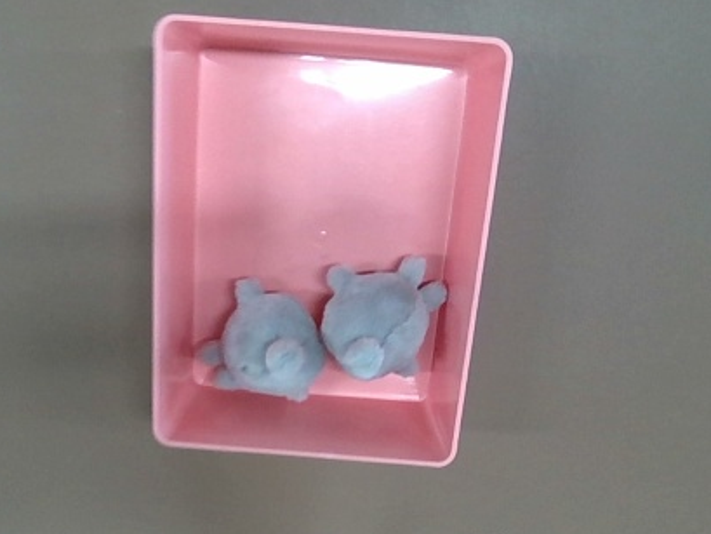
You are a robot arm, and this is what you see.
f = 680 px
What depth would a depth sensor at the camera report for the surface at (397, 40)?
46.9 centimetres
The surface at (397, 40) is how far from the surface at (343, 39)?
3.7 centimetres
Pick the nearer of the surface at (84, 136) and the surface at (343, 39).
the surface at (343, 39)
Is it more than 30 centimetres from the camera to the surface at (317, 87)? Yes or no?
yes
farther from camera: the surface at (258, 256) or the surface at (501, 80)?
the surface at (258, 256)
